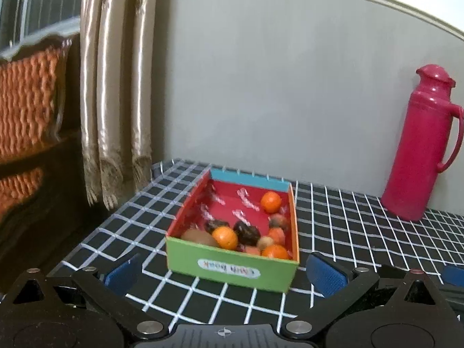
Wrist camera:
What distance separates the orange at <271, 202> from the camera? 47.0 centimeters
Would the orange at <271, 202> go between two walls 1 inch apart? nope
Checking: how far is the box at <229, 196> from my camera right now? 52.0 centimeters
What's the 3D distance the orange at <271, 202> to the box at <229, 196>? 9.3 centimeters
